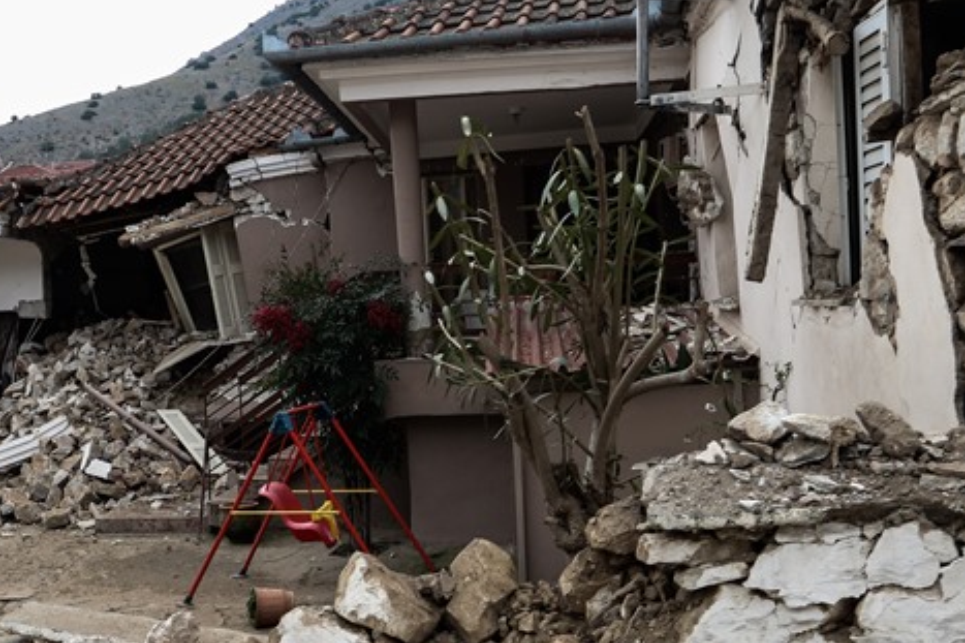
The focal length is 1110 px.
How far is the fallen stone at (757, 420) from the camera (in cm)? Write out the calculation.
Endpoints: (727, 427), (787, 428)
Actual size ≈ 22.9 cm
Size in pixels = √((787 - 727)² + (428 - 427)²) = 60 px
Distance from the camera = focal length · actual size / size in pixels = 1110 · 22.9 / 60 = 423.6 cm
